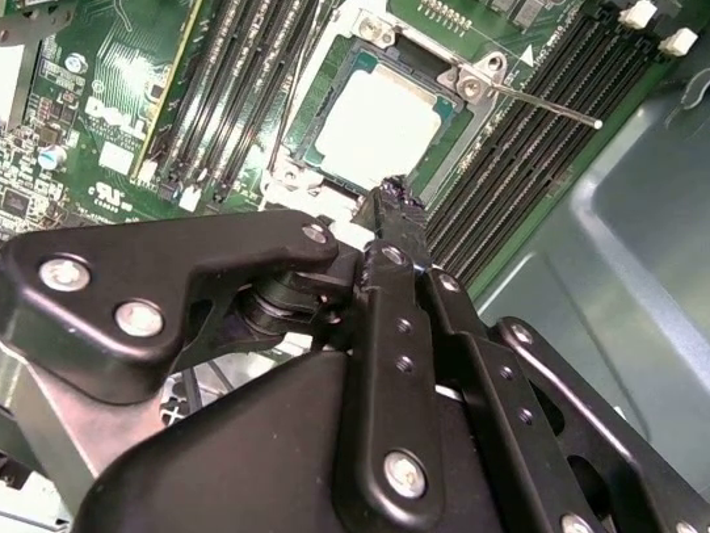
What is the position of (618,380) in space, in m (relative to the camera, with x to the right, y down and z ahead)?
(0.086, 0.037, 0.170)

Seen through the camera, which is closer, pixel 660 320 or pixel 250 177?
pixel 660 320

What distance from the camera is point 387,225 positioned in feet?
0.477

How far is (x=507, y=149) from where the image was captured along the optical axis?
225mm

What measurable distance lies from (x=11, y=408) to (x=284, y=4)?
0.563 ft

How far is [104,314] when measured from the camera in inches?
2.61

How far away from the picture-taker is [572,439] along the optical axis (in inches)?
4.14

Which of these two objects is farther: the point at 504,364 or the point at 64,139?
the point at 64,139

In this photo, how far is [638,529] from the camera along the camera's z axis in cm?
8.6

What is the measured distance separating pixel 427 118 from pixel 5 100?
0.567 ft

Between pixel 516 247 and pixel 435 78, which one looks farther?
pixel 516 247

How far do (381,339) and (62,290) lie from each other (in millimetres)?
48

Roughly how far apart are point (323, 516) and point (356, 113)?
0.571 ft

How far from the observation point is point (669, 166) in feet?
0.639

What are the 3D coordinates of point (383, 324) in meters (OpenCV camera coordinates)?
(0.005, 0.010, 0.092)

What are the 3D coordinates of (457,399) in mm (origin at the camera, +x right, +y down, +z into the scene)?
(19, 24, 95)

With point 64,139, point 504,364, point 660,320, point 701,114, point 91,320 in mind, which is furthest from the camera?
point 64,139

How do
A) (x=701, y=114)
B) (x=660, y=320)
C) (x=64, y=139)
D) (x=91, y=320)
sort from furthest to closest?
(x=64, y=139)
(x=701, y=114)
(x=660, y=320)
(x=91, y=320)

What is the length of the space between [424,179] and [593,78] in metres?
0.079

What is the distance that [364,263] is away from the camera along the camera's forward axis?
0.118 metres

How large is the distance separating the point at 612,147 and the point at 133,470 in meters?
0.229

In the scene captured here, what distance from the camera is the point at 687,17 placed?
0.197 metres

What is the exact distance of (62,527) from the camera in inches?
9.56
